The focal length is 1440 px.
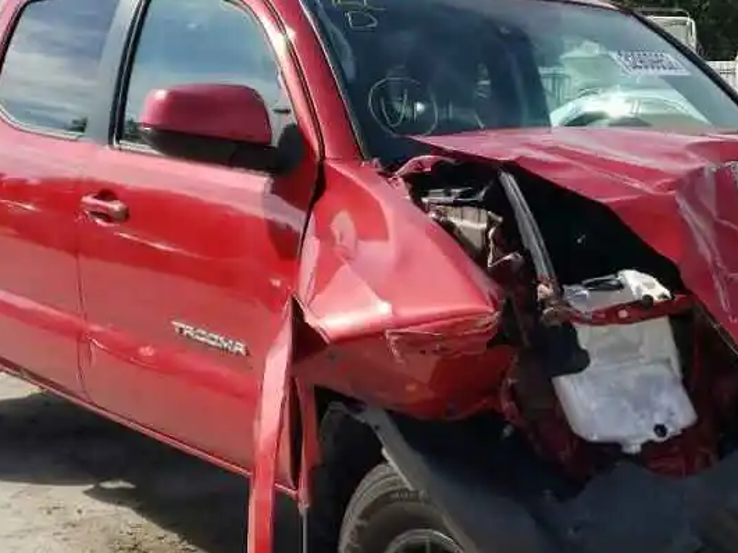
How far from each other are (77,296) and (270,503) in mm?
1545

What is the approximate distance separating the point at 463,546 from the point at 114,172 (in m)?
1.95

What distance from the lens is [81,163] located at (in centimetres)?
461

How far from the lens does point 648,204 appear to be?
9.35ft

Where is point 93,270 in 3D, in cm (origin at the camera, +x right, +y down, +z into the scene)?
(-84, -1, 452)

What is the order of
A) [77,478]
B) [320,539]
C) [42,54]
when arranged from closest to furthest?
[320,539] → [42,54] → [77,478]

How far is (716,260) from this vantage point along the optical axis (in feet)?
9.19

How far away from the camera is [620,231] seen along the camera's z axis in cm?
315

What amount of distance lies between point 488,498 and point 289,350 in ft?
2.30

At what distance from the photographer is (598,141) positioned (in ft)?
11.0

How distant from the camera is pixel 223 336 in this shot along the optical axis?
390cm

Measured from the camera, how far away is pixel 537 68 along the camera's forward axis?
13.9 feet

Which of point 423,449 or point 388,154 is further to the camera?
point 388,154

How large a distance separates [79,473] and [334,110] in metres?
3.06

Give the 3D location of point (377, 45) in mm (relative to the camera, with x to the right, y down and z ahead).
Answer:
(26, -615, 3955)

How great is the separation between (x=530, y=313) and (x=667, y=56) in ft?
6.89

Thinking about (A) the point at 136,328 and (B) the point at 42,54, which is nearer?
(A) the point at 136,328

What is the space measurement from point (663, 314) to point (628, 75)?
1.69m

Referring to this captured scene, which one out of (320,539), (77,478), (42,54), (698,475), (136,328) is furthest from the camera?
(77,478)

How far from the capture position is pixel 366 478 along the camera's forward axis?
3420mm

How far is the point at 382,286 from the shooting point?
3.05 m

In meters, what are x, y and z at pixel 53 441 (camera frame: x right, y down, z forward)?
(-1.46, 0.77, 6.76)

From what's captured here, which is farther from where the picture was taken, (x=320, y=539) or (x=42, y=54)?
(x=42, y=54)
